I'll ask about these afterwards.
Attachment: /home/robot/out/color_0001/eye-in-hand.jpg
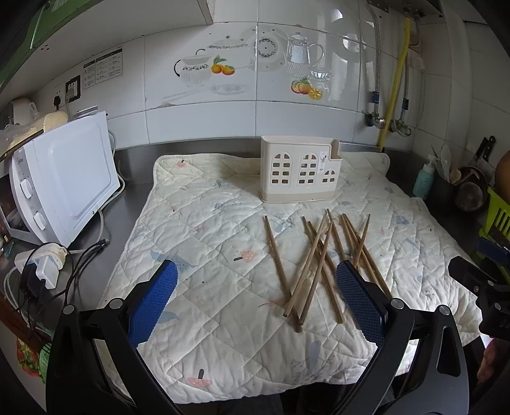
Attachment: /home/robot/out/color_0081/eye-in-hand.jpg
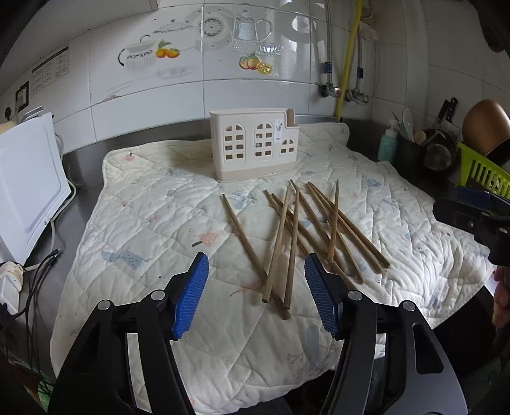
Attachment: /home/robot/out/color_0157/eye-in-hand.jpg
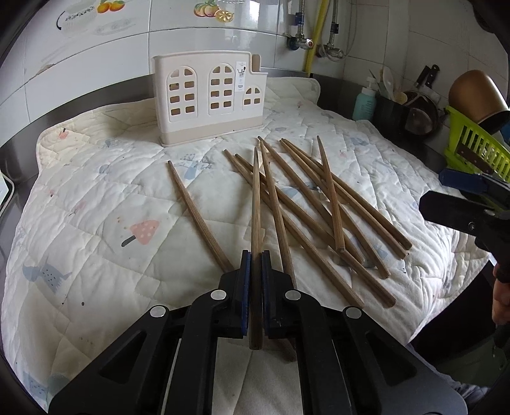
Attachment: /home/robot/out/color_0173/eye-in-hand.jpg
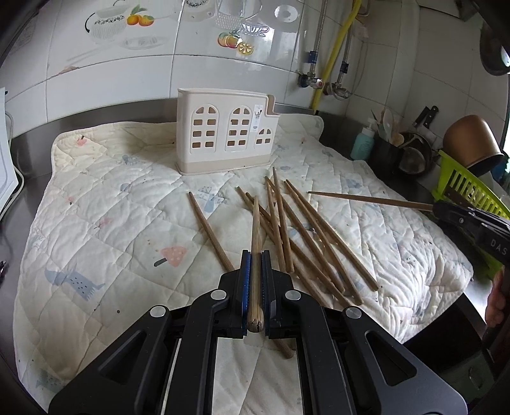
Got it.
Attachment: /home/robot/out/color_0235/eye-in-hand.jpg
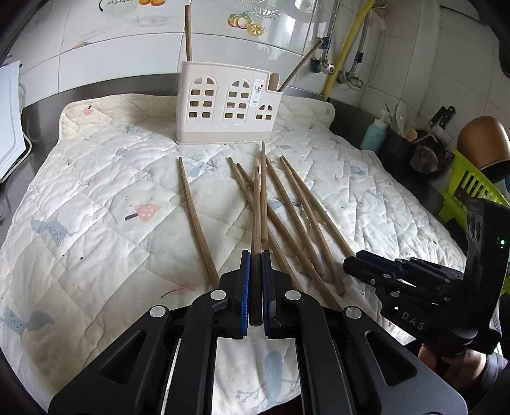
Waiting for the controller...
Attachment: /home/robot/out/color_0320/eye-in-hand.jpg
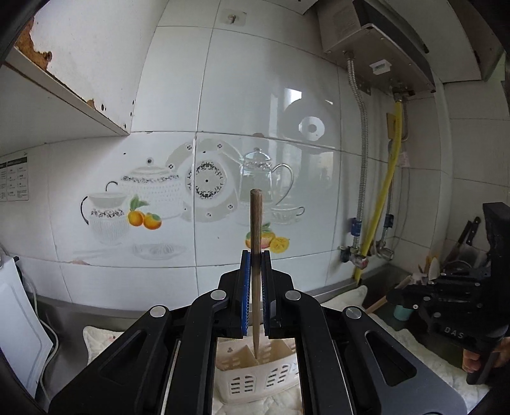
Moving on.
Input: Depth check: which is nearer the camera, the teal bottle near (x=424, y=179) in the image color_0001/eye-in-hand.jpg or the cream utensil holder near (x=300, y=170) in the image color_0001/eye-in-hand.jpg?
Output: The cream utensil holder.
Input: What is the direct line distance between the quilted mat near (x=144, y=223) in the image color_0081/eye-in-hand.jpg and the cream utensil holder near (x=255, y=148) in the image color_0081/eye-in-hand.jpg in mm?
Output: Approximately 255 mm.
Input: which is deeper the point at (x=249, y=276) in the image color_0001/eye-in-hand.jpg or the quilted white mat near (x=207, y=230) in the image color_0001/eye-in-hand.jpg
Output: The quilted white mat near (x=207, y=230) in the image color_0001/eye-in-hand.jpg.
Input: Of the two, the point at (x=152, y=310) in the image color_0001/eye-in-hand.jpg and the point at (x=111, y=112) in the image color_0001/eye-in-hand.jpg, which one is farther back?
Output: The point at (x=111, y=112) in the image color_0001/eye-in-hand.jpg.
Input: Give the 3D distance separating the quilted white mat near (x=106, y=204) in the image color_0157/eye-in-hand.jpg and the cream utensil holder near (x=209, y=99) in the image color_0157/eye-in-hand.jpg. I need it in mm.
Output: Approximately 205 mm.
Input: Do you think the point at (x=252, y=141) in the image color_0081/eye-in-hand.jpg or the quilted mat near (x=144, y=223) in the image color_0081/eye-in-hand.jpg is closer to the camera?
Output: The quilted mat near (x=144, y=223) in the image color_0081/eye-in-hand.jpg.
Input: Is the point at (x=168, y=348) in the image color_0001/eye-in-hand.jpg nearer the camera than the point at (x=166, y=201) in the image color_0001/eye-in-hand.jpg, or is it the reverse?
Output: The point at (x=168, y=348) in the image color_0001/eye-in-hand.jpg.
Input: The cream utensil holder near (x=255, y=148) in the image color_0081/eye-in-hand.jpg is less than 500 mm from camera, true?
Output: Yes.
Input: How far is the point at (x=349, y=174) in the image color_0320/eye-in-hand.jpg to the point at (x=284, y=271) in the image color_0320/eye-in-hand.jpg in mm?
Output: Approximately 287 mm.
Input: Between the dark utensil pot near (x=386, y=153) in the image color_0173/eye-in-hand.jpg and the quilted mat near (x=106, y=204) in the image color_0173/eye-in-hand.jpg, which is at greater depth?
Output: The dark utensil pot.
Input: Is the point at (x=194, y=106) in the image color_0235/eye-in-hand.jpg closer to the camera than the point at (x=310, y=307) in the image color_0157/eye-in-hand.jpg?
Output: No.
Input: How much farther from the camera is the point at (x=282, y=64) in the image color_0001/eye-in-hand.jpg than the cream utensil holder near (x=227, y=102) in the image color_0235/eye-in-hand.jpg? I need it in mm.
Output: 152 mm.
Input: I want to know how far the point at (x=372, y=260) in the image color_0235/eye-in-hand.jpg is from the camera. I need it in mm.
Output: Approximately 161 mm.
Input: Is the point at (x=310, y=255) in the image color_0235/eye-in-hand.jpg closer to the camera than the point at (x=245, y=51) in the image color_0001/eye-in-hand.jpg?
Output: Yes.
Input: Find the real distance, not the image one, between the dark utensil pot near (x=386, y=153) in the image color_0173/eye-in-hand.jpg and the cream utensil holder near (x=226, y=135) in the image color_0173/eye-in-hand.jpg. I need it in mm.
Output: Approximately 506 mm.
